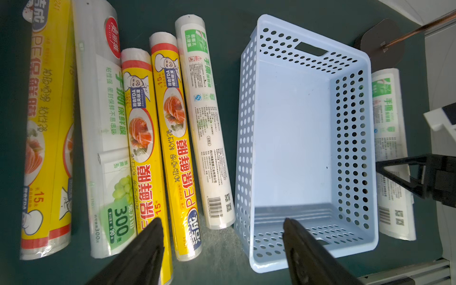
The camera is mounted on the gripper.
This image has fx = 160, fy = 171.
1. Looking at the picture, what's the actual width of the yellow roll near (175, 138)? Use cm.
3.8
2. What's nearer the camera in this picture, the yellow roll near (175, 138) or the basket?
yellow roll
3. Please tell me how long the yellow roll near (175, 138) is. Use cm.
30.2
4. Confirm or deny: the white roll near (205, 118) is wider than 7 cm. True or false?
False
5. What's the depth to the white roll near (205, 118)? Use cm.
23.1
